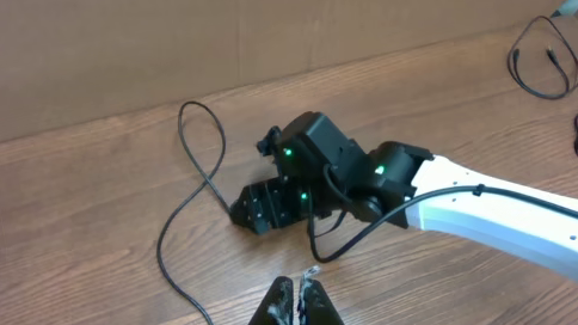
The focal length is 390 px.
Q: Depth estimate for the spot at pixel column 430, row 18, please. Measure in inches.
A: ~31.3 inches
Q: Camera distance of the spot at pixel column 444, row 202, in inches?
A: ~14.0 inches
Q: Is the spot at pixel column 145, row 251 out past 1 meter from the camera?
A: no
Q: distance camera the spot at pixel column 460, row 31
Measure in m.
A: ~0.872 meters
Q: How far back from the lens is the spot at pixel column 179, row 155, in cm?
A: ~68.0 centimeters
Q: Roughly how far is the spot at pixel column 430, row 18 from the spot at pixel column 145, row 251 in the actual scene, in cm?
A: ~70.2 centimeters
